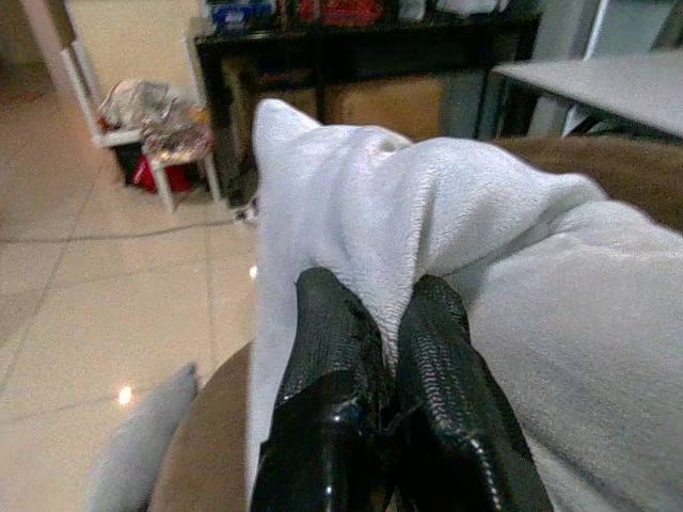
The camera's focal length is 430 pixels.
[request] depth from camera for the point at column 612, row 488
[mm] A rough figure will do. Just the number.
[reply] 73
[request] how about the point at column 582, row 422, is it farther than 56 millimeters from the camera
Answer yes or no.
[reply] Yes.
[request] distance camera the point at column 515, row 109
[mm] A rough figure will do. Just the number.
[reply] 933
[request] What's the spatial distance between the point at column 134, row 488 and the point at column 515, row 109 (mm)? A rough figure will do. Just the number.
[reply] 974
